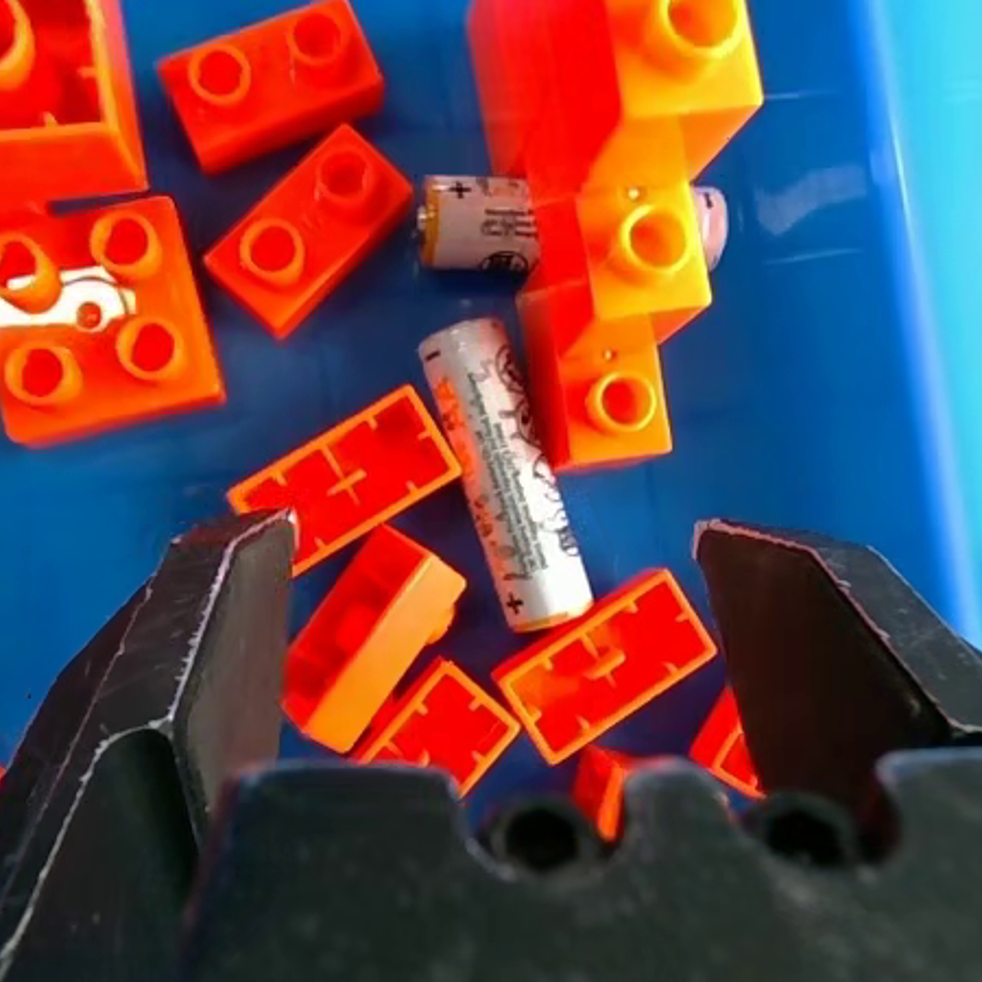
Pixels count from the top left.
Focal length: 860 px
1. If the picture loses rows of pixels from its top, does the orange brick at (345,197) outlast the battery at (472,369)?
no
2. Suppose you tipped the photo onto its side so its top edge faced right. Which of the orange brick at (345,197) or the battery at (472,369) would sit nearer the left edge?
the battery
